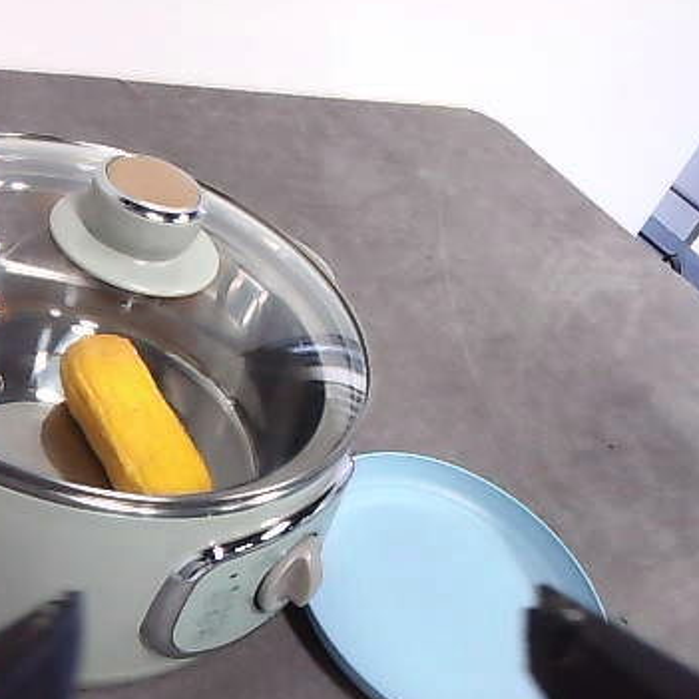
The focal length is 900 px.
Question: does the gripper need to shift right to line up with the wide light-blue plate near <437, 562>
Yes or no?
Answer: yes

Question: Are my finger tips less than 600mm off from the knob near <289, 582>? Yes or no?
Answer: yes

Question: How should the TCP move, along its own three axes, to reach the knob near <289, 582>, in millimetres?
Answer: left: 8mm; down: 122mm; forward: 225mm

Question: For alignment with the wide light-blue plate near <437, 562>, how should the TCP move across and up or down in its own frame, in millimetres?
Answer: right: 78mm; down: 190mm

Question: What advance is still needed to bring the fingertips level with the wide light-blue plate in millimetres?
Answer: roughly 367mm

